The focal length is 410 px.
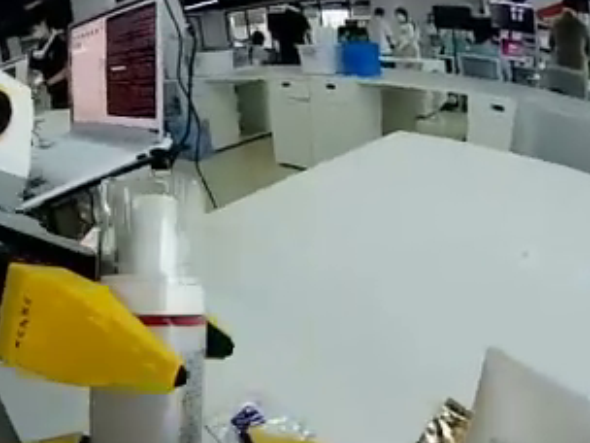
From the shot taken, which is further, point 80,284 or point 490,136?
point 490,136

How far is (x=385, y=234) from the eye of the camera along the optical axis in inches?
23.06

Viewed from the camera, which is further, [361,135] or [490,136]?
[361,135]

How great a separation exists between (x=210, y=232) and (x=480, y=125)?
203.4cm

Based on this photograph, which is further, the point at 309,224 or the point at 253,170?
the point at 253,170

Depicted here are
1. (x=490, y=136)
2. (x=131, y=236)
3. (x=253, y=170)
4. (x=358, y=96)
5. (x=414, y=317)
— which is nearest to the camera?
(x=131, y=236)

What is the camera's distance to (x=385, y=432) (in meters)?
0.284

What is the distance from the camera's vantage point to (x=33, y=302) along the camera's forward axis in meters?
0.078

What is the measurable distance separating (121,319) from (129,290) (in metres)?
0.013

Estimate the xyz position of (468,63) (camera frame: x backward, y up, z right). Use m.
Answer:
(-3.279, 1.391, 1.656)

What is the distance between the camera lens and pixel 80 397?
0.306 metres

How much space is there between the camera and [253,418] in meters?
0.297

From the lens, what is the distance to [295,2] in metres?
5.515

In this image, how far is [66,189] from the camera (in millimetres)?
478

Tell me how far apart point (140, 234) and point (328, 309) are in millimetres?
351

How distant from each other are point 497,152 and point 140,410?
1.097 m

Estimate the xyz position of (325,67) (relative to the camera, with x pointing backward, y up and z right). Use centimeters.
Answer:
(-290.4, 113.0, 27.7)

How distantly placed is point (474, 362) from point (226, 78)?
11.073ft

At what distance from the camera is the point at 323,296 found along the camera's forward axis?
45.4 centimetres

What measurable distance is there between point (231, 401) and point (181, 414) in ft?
0.794

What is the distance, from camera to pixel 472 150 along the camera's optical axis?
0.990m

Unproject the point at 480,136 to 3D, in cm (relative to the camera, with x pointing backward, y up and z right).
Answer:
(-214.4, 47.8, 108.8)

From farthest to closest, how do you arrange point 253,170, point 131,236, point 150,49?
point 253,170, point 150,49, point 131,236
